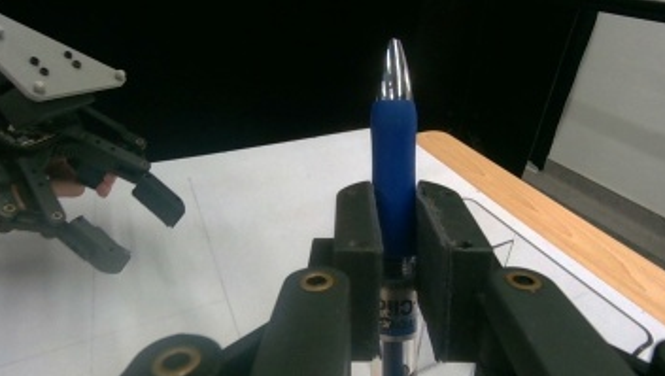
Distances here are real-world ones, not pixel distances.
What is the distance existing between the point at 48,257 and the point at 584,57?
5.954 feet

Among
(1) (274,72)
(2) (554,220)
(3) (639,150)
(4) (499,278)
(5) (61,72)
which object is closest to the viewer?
(4) (499,278)

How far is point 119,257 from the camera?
0.866 feet

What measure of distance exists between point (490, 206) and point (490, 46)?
107.1 centimetres

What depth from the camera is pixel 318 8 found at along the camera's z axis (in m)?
1.113

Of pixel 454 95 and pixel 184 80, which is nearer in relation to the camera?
pixel 184 80

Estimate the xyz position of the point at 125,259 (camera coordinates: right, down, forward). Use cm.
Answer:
(-13.0, 4.5, 26.6)

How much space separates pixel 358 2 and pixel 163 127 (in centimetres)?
62.7

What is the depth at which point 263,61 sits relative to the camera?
112.1 cm

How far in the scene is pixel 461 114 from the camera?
4.805 feet

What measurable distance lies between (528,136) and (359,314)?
1.361 metres

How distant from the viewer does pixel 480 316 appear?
0.236 ft

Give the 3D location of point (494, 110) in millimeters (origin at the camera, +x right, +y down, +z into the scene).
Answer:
(555, -266, 1378)

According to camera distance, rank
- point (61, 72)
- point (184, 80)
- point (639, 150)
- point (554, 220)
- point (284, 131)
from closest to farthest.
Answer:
point (61, 72) < point (554, 220) < point (184, 80) < point (284, 131) < point (639, 150)

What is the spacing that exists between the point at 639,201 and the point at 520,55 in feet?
2.588

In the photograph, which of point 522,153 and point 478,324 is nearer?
point 478,324

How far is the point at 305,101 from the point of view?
1.231 metres

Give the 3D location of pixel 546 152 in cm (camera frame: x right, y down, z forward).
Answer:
(97.1, -16.2, 179.6)

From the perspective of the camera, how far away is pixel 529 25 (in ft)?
3.864

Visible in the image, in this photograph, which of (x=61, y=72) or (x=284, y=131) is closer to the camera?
(x=61, y=72)

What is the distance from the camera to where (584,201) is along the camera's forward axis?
1.664m

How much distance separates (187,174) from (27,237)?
0.159m

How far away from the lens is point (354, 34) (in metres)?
1.195
